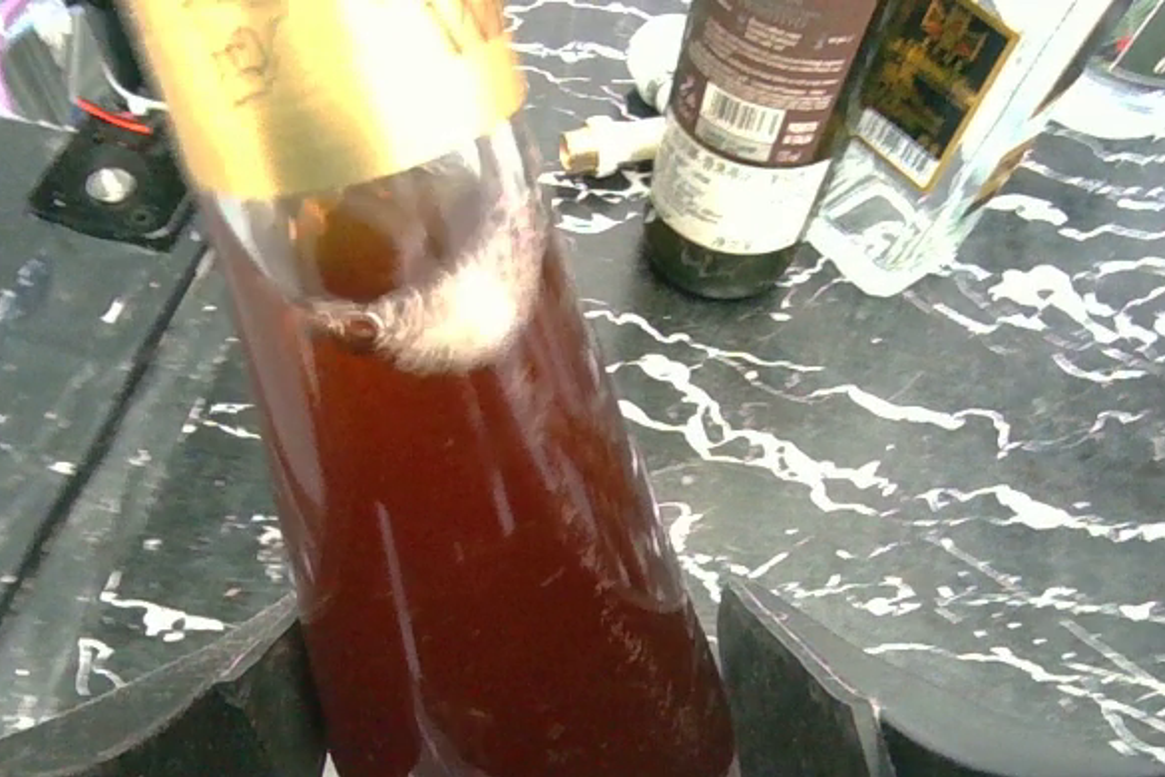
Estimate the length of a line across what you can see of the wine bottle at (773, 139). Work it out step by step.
Physical size ~ 6.4 cm
Opposite edges: (670, 100), (831, 161)
Size in pixels = sqrt((831 - 670)**2 + (161 - 100)**2) = 172 px
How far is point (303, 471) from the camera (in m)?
0.10
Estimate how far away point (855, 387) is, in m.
0.38
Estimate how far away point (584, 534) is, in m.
0.10
